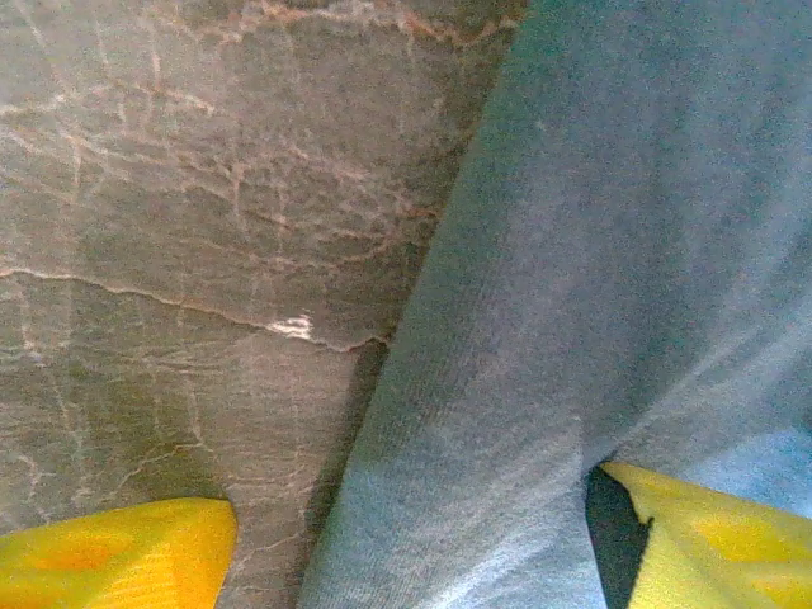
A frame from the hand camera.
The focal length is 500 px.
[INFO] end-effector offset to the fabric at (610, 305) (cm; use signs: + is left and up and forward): -3.0, +4.0, -0.2
